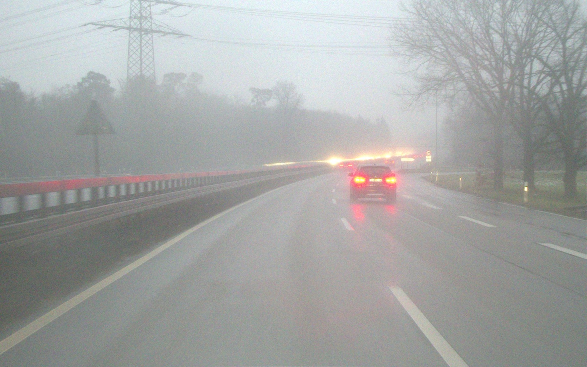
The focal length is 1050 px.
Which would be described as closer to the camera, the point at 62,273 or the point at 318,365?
the point at 318,365

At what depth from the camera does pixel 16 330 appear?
9.59 metres

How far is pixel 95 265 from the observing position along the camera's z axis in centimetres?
1538

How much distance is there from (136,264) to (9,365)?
298 inches

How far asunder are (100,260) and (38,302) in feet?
17.5

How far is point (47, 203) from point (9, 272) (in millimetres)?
2778

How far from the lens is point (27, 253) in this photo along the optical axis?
1731 cm

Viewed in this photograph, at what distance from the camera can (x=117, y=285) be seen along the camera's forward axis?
523 inches

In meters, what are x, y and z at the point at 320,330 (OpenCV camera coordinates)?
(0.28, 1.41, 9.85)

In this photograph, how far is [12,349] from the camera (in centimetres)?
859

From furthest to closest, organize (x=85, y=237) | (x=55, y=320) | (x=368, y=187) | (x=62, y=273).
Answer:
(x=368, y=187) → (x=85, y=237) → (x=62, y=273) → (x=55, y=320)

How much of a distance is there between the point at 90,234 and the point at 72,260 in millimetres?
3975

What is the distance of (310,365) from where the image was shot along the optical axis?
26.4ft

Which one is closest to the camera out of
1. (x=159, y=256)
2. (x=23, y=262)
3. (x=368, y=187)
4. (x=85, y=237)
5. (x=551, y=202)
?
(x=23, y=262)

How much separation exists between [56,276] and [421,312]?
5.08 metres

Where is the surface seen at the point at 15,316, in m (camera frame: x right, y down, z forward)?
(-2.68, 1.32, 10.16)

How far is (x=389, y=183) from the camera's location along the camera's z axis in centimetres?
4283

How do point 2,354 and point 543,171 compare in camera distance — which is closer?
point 2,354

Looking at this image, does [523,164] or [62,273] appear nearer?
[62,273]

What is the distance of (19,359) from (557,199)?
41381 millimetres

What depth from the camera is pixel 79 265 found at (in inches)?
588

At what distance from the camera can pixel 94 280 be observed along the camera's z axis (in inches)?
513

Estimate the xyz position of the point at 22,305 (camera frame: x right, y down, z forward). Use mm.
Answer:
(-2819, 1310, 10962)
